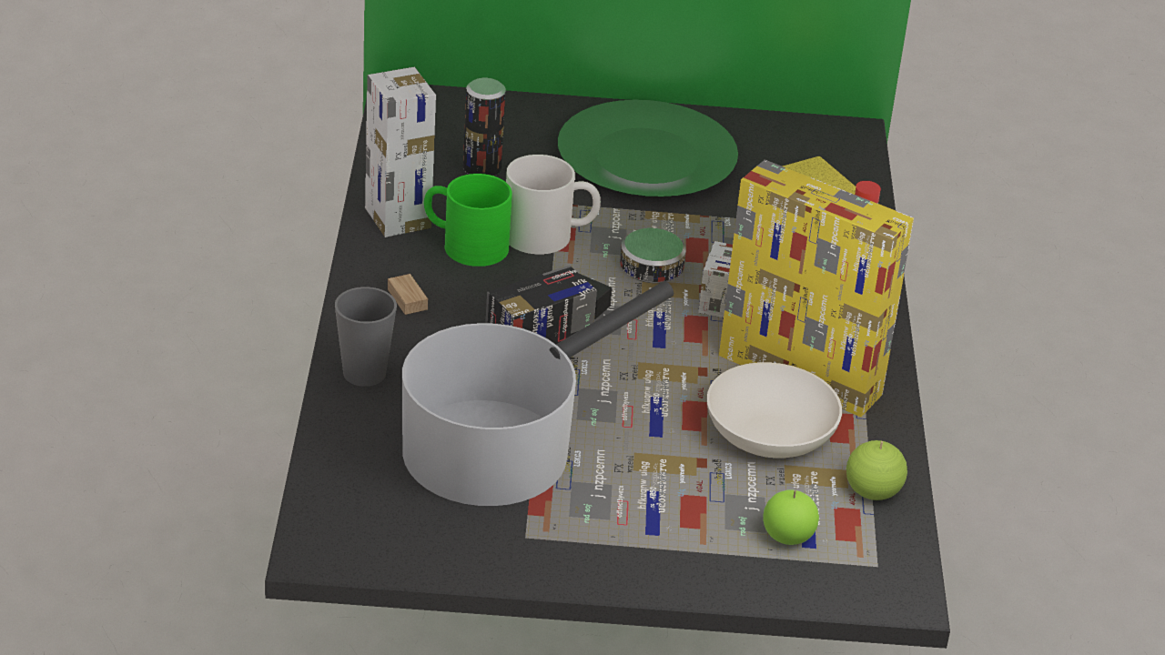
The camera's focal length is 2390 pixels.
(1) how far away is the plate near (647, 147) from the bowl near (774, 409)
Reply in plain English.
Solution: That's roughly 0.60 meters.
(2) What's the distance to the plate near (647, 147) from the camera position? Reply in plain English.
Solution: Maybe 3.37 meters.
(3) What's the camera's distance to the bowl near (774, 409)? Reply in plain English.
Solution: I'd estimate 2.91 meters.
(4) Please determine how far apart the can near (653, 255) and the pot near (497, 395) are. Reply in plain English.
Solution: 0.35 meters or so.
